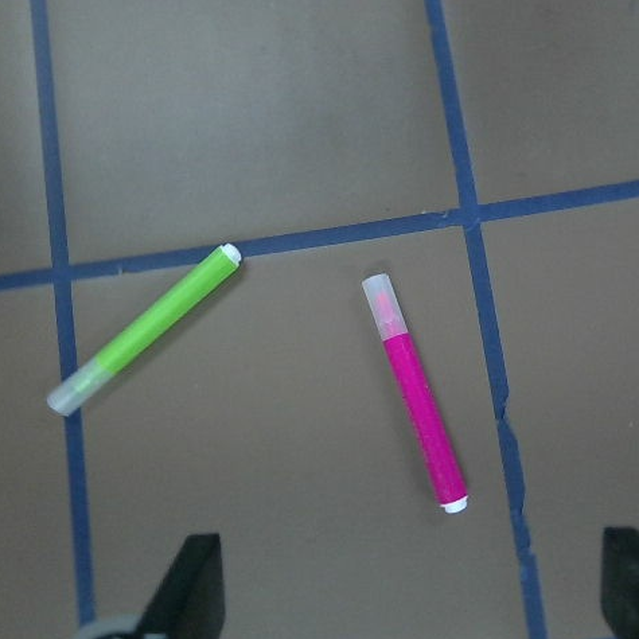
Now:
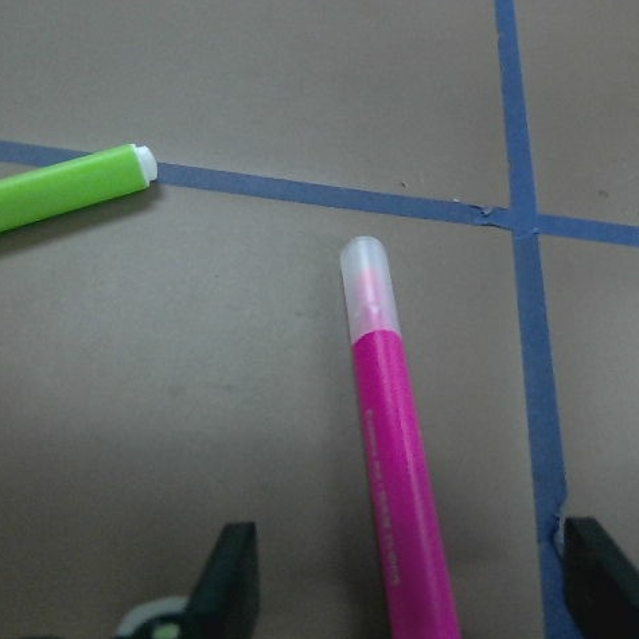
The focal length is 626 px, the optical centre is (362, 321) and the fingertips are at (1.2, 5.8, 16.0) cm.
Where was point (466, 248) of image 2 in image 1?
[435, 250]
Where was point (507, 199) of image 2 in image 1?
[457, 199]
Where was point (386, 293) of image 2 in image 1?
[395, 308]
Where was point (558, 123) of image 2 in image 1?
[485, 112]
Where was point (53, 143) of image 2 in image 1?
[170, 247]
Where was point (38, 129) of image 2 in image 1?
[158, 239]
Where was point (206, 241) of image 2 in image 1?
[283, 294]
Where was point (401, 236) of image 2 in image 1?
[394, 252]
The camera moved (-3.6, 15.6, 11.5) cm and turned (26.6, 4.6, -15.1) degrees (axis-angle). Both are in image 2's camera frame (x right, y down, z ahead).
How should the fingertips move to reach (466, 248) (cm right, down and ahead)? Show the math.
Match in image 1: (435, 250)
Lens distortion: small
Without the rotation = (435, 250) rotated by (-26.6, -4.6, 15.1) degrees = (364, 563)
Parallax in y = 563 - 248 = 315 px
Pixels from centre = 563 - 321 = 242 px
Depth = (focal length * move down - pixels from centre * move ahead) / parallax = (626 * 15.6 - 242 * 11.5) / 315 = (9765.6 - 2783) / 315 = 6982.6 / 315 = 22.2 cm
Right of the camera = (x - centre x) * depth / focal length = (466 - 362) * 22.2 / 626 = 3.7 cm
Down from the camera = (y - centre y) * depth / focal length = (248 - 321) * 22.2 / 626 = -2.6 cm
Offset = (right, down, depth) - fingertips = (3.7, -2.6, 22.2) - (1.2, 5.8, 16.0) = (2.5, -8.4, 6.2) cm
Between the fingers? no
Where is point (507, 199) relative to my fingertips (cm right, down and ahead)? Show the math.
Match in image 1: (457, 199)
Lens distortion: small
Without the rotation = (457, 199) rotated by (-26.6, -4.6, 15.1) degrees = (397, 515)
Parallax in y = 515 - 199 = 316 px
Pixels from centre = 515 - 321 = 194 px
Depth = (focal length * move down - pixels from centre * move ahead) / parallax = (626 * 15.6 - 194 * 11.5) / 316 = (9765.6 - 2231) / 316 = 7534.6 / 316 = 23.8 cm
Right of the camera = (x - centre x) * depth / focal length = (507 - 362) * 23.8 / 626 = 5.5 cm
Down from the camera = (y - centre y) * depth / focal length = (199 - 321) * 23.8 / 626 = -4.6 cm
Offset = (right, down, depth) - fingertips = (5.5, -4.6, 23.8) - (1.2, 5.8, 16.0) = (4.3, -10.4, 7.8) cm
Between the fingers? no
